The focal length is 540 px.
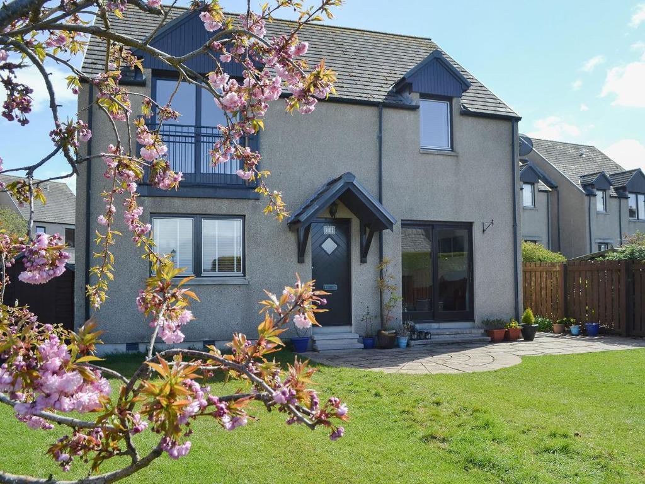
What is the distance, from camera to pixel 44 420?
2.85 meters

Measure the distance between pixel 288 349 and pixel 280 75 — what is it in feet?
26.7

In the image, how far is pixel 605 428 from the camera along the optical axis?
5.30m

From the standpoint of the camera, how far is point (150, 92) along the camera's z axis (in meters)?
11.1

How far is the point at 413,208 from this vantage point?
1274 centimetres

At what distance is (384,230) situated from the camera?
12.4 m

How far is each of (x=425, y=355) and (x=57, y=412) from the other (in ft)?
22.5

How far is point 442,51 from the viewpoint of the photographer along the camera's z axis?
15367mm

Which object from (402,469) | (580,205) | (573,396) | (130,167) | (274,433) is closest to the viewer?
(130,167)

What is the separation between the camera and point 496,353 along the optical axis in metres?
10.7

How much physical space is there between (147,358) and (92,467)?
20.6 inches

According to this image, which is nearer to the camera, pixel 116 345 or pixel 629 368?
pixel 629 368

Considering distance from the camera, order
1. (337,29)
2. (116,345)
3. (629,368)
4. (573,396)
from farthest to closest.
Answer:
1. (337,29)
2. (116,345)
3. (629,368)
4. (573,396)

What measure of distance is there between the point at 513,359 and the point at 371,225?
410 cm

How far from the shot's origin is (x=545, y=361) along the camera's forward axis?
9523 mm

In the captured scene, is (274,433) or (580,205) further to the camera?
(580,205)

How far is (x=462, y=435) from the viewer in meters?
5.06

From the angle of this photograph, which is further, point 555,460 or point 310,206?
point 310,206

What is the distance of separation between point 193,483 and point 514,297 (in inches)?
434

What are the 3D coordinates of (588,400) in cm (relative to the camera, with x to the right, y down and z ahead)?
(324, 193, 652)

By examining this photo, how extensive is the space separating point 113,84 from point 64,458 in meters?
2.89

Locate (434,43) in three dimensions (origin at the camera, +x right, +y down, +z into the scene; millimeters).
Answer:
(3364, -5926, 16031)

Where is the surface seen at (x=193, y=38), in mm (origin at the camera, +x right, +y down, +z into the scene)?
(-2746, -4309, 11367)
